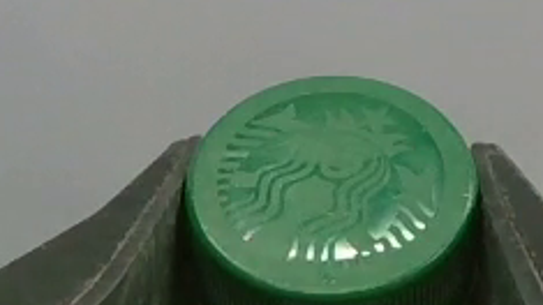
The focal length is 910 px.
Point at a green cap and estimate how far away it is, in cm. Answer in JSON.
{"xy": [331, 190], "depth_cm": 12.2}
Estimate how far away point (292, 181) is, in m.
0.12
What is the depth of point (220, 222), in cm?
11.9
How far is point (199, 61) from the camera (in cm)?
46.1
